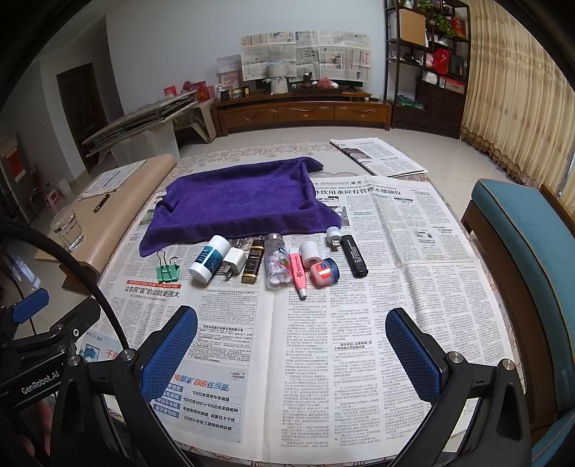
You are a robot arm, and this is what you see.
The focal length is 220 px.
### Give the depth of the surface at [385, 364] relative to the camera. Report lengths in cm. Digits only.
22.4

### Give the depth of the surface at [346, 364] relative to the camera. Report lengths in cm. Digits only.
23.2

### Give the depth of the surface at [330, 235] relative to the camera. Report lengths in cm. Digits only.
35.2

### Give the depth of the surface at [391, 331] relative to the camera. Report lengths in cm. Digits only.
9.8

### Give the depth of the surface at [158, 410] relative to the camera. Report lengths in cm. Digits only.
18.6

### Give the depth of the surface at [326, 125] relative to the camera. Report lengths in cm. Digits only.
202.1

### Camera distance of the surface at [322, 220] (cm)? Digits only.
38.5

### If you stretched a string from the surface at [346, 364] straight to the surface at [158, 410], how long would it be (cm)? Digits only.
25.3

